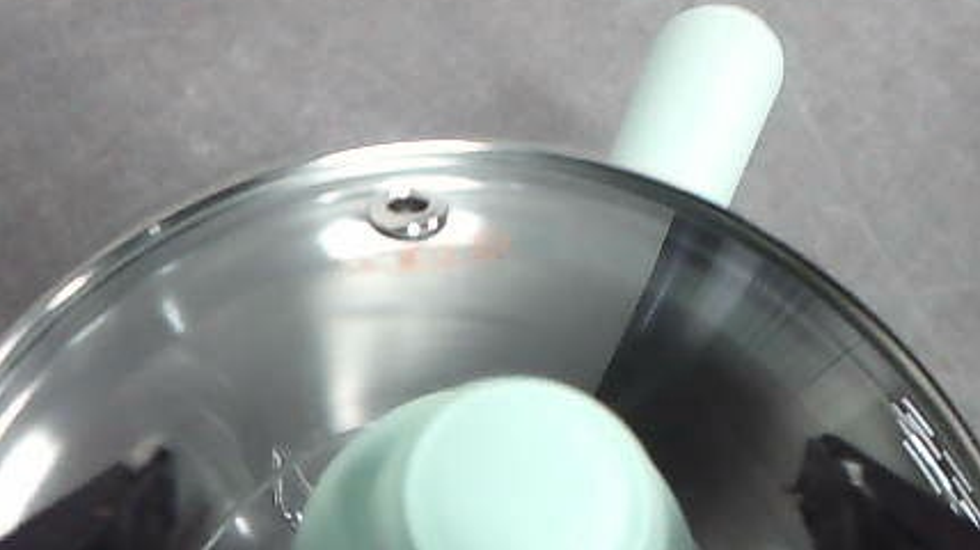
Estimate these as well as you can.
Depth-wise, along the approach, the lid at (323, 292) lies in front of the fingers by 0.055 m.
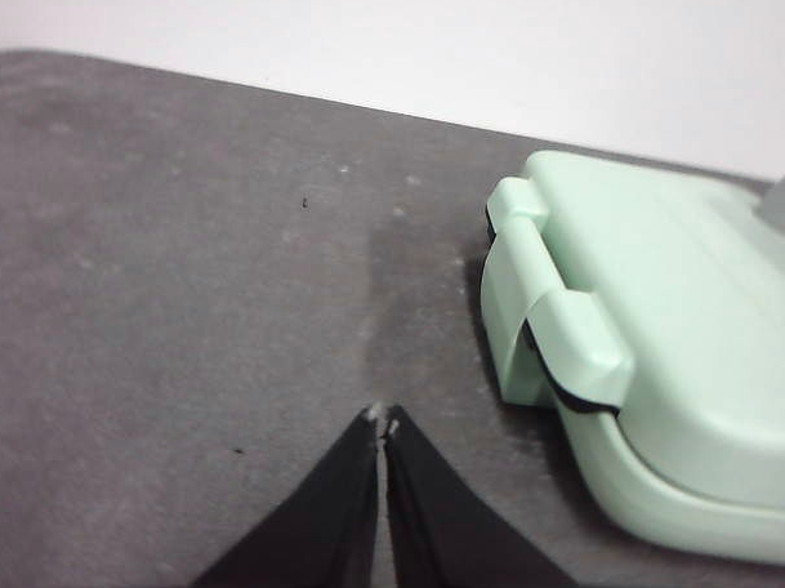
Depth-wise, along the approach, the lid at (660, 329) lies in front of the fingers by 0.102 m.
